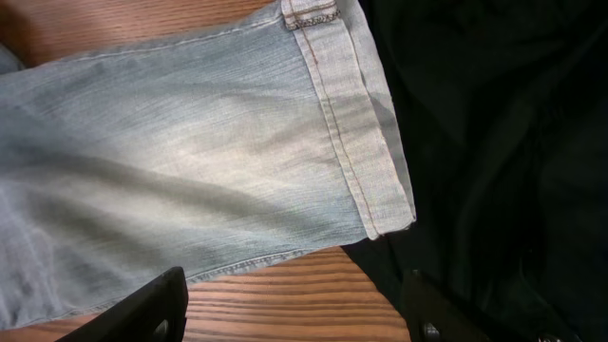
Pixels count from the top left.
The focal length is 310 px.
(1) What's the range from the camera to the spot at x=198, y=255? Answer in a sentence.
Solution: The spot at x=198, y=255 appears at a camera distance of 10.5 in.
(2) I'd like the distance from the camera to the spot at x=276, y=180. Answer in a sentence.
Solution: The camera sees the spot at x=276, y=180 at a depth of 9.4 in.
(3) At what distance from the camera does the spot at x=552, y=278 appear? Tell me briefly.
Solution: The spot at x=552, y=278 sits 7.3 in from the camera.
(4) How far back from the lens is the spot at x=295, y=101? Tell me briefly.
Solution: The depth at the spot at x=295, y=101 is 9.1 in.
(5) Report the point-to-point distance between the spot at x=214, y=180 and the spot at x=96, y=268. Answer in a sentence.
Solution: In the real scene, the spot at x=214, y=180 and the spot at x=96, y=268 are separated by 5.9 in, point to point.
